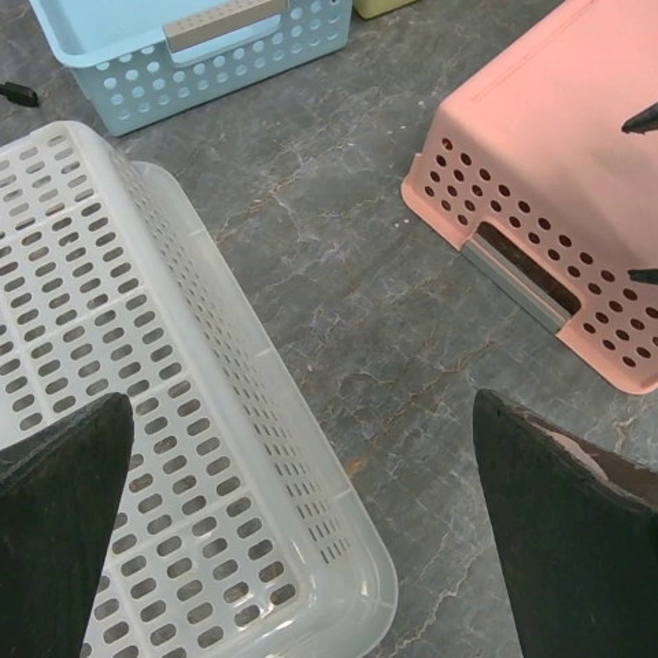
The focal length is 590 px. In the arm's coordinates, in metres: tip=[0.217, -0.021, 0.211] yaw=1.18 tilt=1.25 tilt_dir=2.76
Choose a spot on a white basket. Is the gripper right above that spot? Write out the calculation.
White basket: at (21, 291)
Going straight down, the gripper lands at: (319, 484)
Error right in the image ~ -0.136 m
Error up in the image ~ 0.081 m
Image right, in the arm's axes = (cos(yaw), sin(yaw)) = (cos(1.18), sin(1.18)) = (0.381, 0.925)
Image up, in the arm's axes = (-sin(yaw), cos(yaw)) = (-0.925, 0.381)
Move = error right * image right + error up * image up = -0.136 * (0.381, 0.925) + 0.081 * (-0.925, 0.381) = (-0.127, -0.095) m
Goal = tip + move = (0.217, -0.021) + (-0.127, -0.095) = (0.090, -0.116) m
Length of the move = sqrt((-0.127)**2 + (-0.095)**2) = 0.159 m
Lined up (within 0.02 m)? 0.159 >= 0.02, so no
